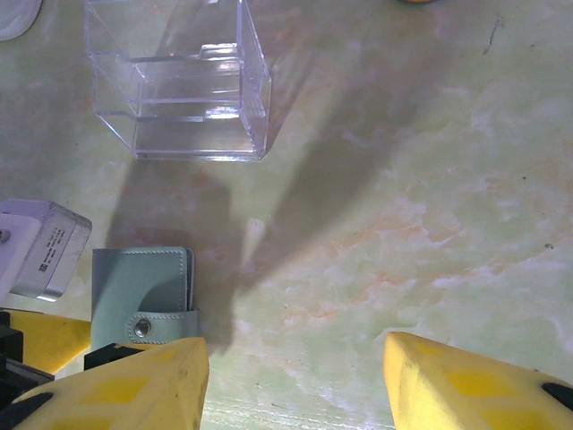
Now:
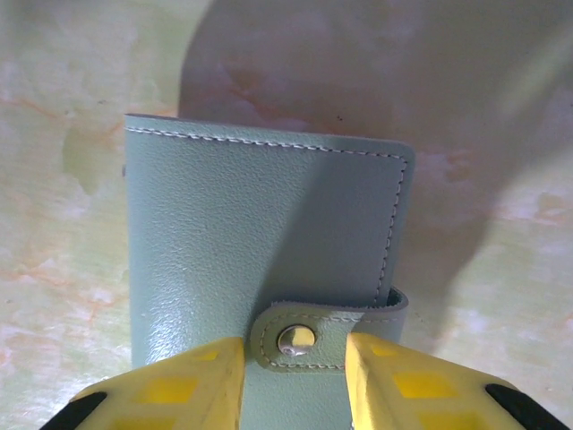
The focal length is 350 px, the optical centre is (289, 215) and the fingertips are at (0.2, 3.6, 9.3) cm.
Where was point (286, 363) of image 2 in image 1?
[140, 340]
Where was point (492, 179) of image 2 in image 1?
[234, 257]
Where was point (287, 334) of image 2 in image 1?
[138, 326]
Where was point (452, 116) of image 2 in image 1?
[213, 234]
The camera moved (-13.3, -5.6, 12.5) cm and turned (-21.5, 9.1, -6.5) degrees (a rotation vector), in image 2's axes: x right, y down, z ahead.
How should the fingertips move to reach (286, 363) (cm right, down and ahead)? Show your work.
Same point in image 1: (140, 340)
Lens distortion: small
With the camera's turn undone = (140, 340) rotated by (21.5, -9.1, 6.5) degrees = (72, 187)
Shift in x = 72 − 286 = -214 px
Pixels from centre = 72 − 289 = -217 px
Depth = (focal length × move right − pixels from centre × move ahead) / shift = (350 × (-13.3) − (-217) × 12.5) / (-214) = (-4655 − (-2712.5)) / (-214) = -1942.5 / (-214) = 9.1 cm
Right of the camera = (x − centre x) × depth / focal length = (286 − 289) × 9.1 / 350 = -0.1 cm
Down from the camera = (y − centre y) × depth / focal length = (363 − 215) × 9.1 / 350 = 3.8 cm
From the fingertips = (right, down, depth) − fingertips = (-0.1, 3.8, 9.1) − (0.2, 3.6, 9.3) = (-0.3, 0.2, -0.2) cm
Between the fingers? yes
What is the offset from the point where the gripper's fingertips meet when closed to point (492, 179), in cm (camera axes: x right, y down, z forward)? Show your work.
Same point in image 1: (234, 257)
Lens distortion: small
With the camera's turn undone = (234, 257) rotated by (21.5, -9.1, 6.5) degrees = (175, 112)
Shift in x = 175 − 492 = -317 px
Pixels from centre = 175 − 289 = -114 px
Depth = (focal length × move right − pixels from centre × move ahead) / shift = (350 × (-13.3) − (-114) × 12.5) / (-317) = (-4655 − (-1425)) / (-317) = -3230 / (-317) = 10.2 cm
Right of the camera = (x − centre x) × depth / focal length = (492 − 289) × 10.2 / 350 = 5.9 cm
Down from the camera = (y − centre y) × depth / focal length = (179 − 215) × 10.2 / 350 = -1.0 cm
From the fingertips = (right, down, depth) − fingertips = (5.9, -1.0, 10.2) − (0.2, 3.6, 9.3) = (5.7, -4.6, 0.9) cm
Between the fingers? no
